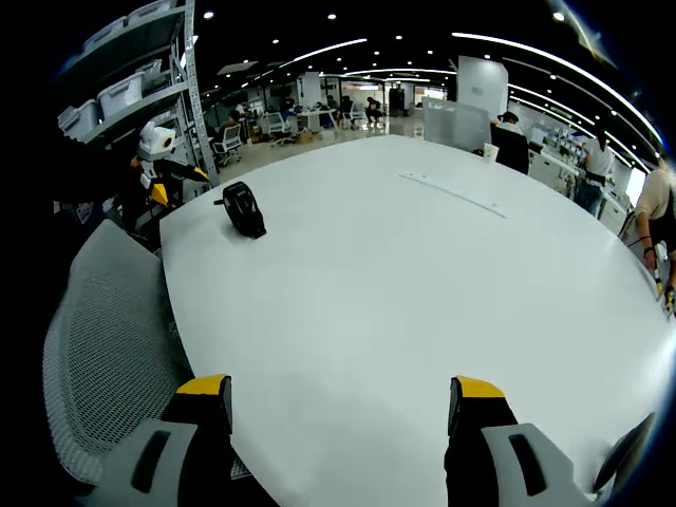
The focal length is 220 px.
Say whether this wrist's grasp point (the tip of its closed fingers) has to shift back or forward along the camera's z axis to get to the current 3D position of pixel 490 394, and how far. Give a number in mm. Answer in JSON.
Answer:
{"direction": "back", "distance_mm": 63}

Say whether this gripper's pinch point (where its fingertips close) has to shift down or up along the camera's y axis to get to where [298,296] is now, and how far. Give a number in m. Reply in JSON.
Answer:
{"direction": "up", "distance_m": 0.028}

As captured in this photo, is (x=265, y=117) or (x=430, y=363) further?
(x=265, y=117)

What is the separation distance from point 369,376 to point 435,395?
6.6cm

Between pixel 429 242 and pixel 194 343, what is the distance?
0.35m

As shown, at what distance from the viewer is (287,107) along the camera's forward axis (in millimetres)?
4512

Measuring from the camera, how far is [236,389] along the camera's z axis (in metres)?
0.18

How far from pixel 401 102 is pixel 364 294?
628.8cm

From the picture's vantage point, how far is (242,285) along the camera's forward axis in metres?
0.28

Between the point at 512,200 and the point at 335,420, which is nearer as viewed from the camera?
the point at 335,420

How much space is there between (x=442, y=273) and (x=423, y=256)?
0.04 metres

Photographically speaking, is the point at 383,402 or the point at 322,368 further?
the point at 322,368

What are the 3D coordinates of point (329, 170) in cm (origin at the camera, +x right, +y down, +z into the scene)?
(-3.2, -26.3, 56.1)

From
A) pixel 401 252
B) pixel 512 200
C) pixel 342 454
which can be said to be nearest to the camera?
pixel 342 454

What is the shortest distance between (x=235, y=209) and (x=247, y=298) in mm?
180

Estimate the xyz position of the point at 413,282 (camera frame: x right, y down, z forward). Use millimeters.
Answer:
(90, 17, 266)

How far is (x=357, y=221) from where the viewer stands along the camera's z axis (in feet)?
1.21

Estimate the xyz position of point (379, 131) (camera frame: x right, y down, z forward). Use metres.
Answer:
(0.840, -2.972, 4.154)

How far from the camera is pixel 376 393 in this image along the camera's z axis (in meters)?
0.18

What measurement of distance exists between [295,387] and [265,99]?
6.59 m

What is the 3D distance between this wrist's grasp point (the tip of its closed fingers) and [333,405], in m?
0.07

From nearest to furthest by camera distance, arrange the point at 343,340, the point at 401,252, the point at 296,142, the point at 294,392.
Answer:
the point at 294,392 < the point at 343,340 < the point at 401,252 < the point at 296,142

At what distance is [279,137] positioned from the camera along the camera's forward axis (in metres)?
4.09

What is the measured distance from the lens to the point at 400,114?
4682mm

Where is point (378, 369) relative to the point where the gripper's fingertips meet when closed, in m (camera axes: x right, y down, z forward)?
(0.031, 0.033, 0.068)

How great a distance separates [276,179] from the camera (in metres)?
0.55

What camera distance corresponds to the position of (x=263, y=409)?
0.549 ft
